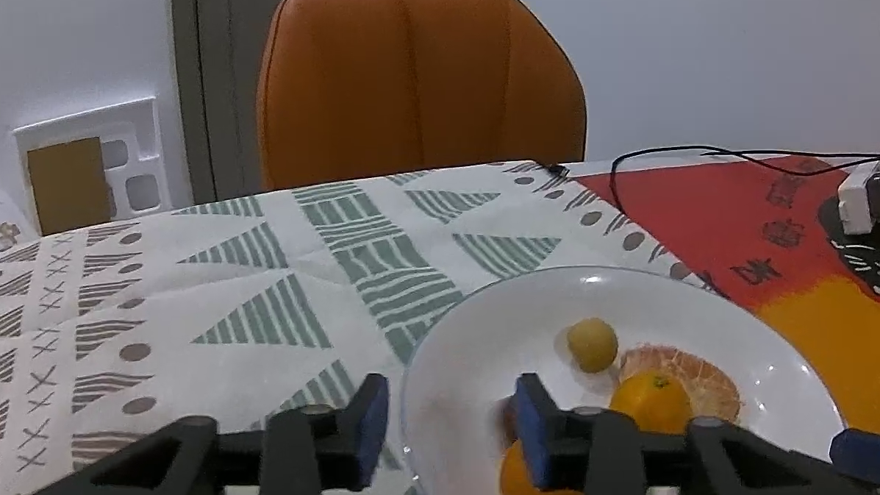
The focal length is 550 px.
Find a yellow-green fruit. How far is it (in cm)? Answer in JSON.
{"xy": [592, 337], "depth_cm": 27.7}
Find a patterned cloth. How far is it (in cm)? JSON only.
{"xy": [20, 364], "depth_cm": 24.9}
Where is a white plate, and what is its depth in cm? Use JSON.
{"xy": [506, 331], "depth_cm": 27.8}
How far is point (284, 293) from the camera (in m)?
0.327
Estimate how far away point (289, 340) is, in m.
0.292
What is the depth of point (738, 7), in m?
0.784
